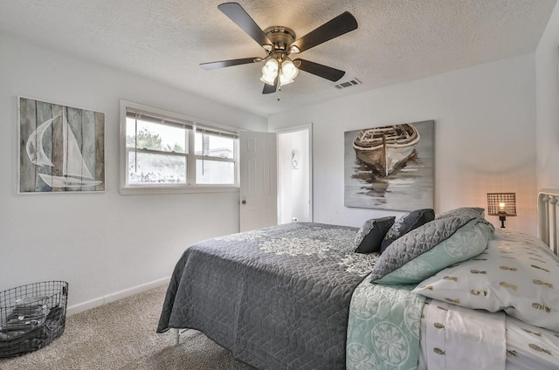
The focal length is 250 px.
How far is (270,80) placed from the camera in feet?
6.58

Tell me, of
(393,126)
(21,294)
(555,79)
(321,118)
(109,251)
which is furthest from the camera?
(321,118)

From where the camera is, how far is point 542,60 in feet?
6.82

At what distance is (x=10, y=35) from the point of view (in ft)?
6.77

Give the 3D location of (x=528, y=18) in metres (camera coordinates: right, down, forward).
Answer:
(1.90, -1.26, 1.87)

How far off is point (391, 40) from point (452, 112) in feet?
4.07

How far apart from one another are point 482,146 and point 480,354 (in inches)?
100

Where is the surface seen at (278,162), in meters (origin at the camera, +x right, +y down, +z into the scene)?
(-0.02, -0.40, 4.44)

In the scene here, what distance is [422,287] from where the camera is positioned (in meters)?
0.99

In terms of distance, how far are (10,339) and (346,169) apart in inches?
143

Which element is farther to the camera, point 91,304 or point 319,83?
point 319,83

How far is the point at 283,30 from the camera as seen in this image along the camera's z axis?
191 cm

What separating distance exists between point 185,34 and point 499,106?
10.2 ft

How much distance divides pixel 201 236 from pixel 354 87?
2.91 metres

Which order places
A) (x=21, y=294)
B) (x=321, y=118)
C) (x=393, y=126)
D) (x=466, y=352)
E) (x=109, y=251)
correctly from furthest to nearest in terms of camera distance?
(x=321, y=118), (x=393, y=126), (x=109, y=251), (x=21, y=294), (x=466, y=352)

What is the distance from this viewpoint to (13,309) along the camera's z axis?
1.93 m

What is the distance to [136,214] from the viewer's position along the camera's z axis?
2.87m

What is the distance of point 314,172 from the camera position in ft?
13.0

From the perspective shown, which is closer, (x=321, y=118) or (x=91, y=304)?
(x=91, y=304)

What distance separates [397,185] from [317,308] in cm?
239

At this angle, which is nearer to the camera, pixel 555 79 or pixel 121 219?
pixel 555 79

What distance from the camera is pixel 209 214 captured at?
360 cm

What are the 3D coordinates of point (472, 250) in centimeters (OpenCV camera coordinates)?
(82, 28, 105)
